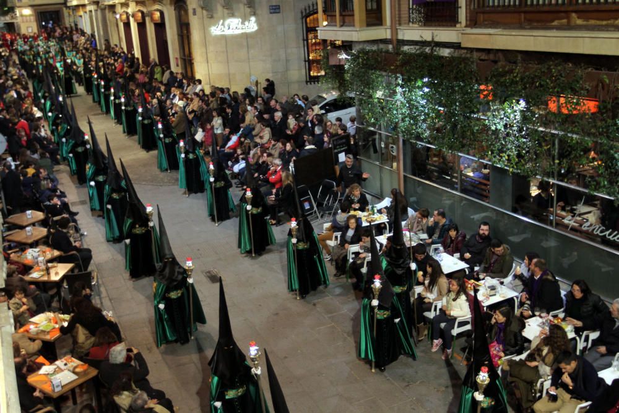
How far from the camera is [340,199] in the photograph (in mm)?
15695

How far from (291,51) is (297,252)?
16241mm

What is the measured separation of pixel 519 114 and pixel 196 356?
20.6 feet

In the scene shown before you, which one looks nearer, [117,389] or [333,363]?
[117,389]

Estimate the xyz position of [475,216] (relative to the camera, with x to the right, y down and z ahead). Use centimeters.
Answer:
(320, 19, 1349)

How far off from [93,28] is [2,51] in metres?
6.58

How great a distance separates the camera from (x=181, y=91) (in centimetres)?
2586

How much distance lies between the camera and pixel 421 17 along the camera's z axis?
46.2 feet

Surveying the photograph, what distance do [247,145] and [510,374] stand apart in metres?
11.9

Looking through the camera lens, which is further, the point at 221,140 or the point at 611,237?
the point at 221,140

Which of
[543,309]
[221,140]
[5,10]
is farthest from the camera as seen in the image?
[5,10]

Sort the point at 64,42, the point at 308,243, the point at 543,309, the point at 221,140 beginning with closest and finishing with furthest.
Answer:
the point at 543,309, the point at 308,243, the point at 221,140, the point at 64,42

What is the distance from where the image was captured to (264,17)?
26234 mm

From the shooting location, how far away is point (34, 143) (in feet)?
67.3

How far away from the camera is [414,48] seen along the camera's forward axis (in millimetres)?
13570

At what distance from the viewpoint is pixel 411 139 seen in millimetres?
14125

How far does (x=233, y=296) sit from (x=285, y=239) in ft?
8.97

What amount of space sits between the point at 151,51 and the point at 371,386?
30.8m

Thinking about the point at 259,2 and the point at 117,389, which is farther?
the point at 259,2

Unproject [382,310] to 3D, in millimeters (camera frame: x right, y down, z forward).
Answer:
(998, 1427, 9570)

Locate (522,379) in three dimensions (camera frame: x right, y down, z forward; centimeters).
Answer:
(261, 212, 854)

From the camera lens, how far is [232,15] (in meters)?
26.8

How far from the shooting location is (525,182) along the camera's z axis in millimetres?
12062
